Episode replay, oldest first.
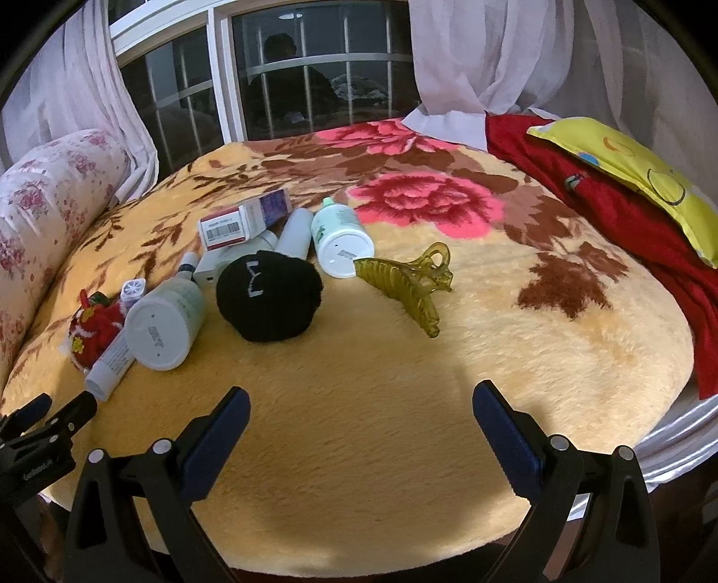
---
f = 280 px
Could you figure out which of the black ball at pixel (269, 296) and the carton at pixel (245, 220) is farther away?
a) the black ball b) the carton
b)
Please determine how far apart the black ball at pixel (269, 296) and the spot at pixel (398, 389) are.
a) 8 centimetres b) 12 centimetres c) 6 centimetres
a)
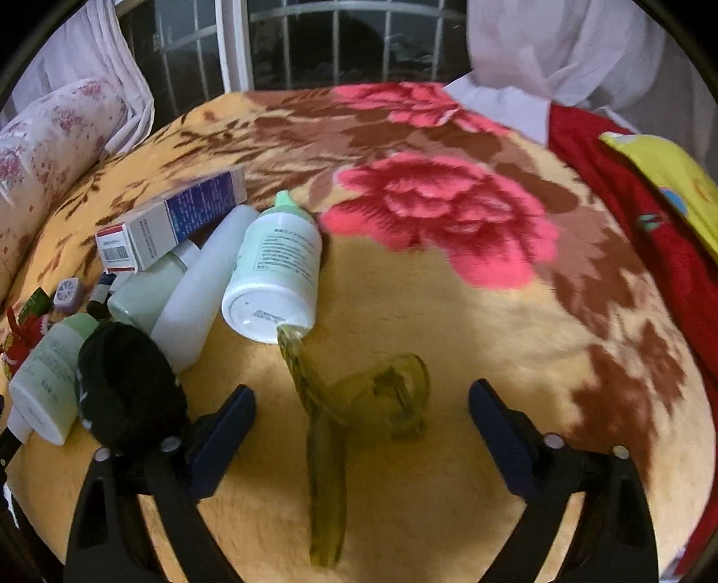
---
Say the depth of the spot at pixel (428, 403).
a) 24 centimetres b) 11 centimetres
b)
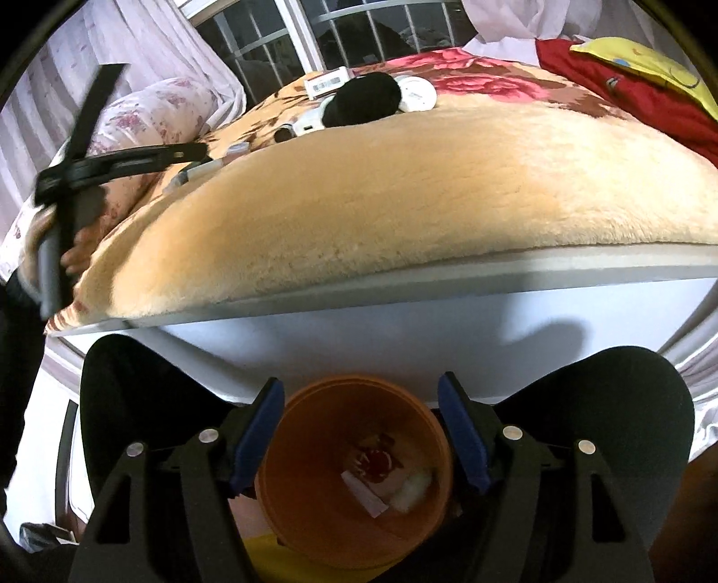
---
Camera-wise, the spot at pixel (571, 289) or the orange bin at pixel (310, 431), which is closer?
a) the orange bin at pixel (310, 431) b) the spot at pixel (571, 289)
b)
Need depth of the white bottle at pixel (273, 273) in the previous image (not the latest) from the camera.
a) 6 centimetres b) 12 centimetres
b)
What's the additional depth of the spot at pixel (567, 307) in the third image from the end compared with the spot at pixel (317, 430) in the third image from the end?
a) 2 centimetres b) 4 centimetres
b)
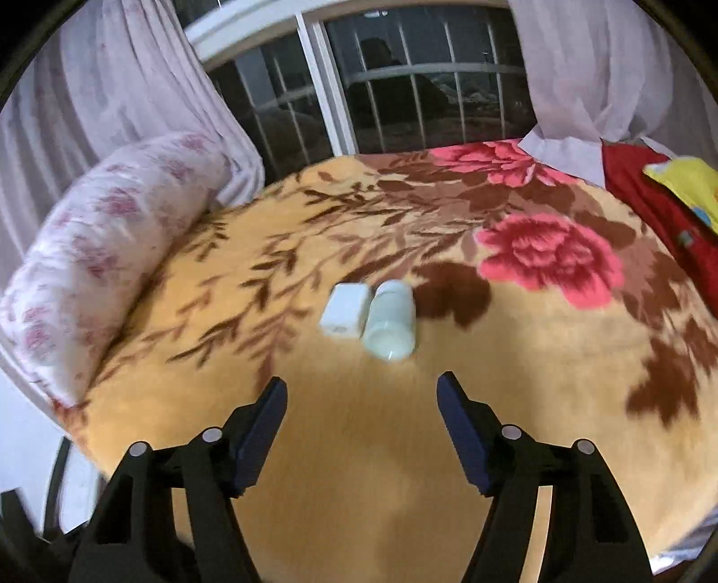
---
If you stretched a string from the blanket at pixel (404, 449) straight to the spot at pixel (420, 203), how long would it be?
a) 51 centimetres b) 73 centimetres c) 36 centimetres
c)
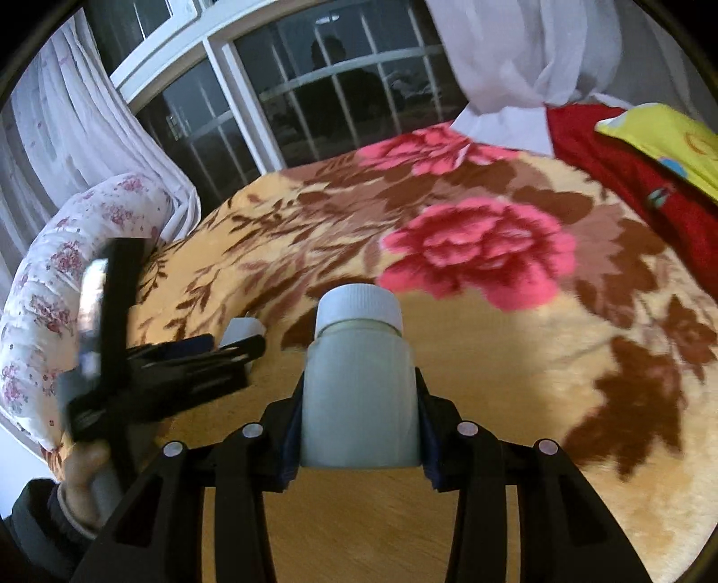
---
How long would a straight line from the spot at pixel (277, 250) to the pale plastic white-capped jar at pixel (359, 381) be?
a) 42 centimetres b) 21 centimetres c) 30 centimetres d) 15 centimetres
c)
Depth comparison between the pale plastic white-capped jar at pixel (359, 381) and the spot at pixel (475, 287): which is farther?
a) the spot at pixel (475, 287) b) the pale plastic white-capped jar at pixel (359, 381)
a)
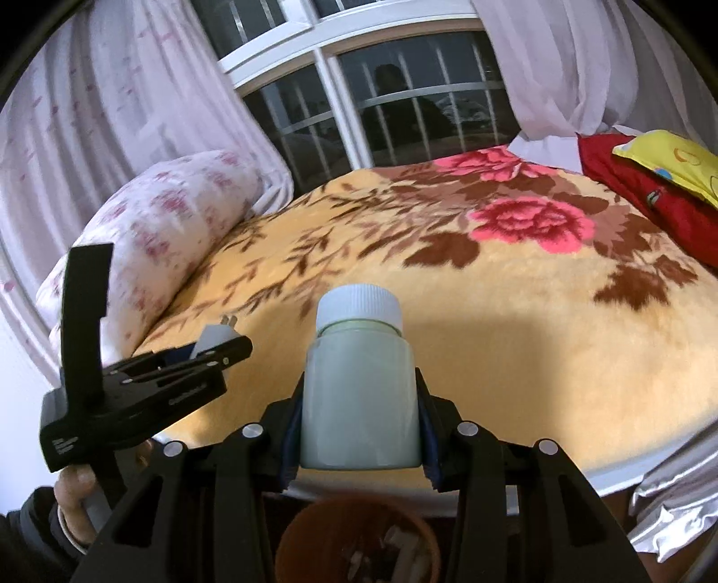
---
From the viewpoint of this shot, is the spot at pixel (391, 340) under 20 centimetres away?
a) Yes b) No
a)
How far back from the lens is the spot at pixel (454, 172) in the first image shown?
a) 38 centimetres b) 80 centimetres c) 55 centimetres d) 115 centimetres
a)
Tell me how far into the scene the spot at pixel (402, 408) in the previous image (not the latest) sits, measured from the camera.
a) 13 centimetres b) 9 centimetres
b)
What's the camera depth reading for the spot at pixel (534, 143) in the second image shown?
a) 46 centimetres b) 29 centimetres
b)
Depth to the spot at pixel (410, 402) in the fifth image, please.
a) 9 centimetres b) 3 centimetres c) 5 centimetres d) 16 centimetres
a)
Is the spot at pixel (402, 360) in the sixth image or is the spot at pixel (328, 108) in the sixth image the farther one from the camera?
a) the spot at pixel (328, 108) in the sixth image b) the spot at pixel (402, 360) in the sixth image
a)
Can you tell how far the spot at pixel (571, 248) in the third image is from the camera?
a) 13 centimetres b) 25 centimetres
a)
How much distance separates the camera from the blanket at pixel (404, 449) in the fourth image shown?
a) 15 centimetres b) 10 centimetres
a)
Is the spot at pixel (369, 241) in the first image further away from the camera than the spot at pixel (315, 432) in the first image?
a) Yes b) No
a)
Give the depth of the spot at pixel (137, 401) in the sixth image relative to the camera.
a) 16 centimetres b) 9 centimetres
b)
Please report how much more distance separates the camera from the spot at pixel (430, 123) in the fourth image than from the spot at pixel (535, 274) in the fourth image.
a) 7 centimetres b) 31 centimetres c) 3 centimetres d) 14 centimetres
b)
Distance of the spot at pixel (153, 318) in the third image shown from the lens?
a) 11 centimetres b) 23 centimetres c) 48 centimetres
b)
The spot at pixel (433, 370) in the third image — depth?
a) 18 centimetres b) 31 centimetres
b)
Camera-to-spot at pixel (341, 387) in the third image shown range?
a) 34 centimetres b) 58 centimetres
a)
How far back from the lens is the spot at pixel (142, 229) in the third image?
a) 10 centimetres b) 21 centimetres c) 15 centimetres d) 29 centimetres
b)
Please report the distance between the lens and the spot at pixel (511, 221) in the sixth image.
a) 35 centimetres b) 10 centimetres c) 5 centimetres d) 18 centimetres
a)
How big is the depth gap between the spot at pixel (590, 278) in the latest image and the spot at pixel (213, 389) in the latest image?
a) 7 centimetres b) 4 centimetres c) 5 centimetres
a)
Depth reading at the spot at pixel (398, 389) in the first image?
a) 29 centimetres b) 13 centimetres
b)
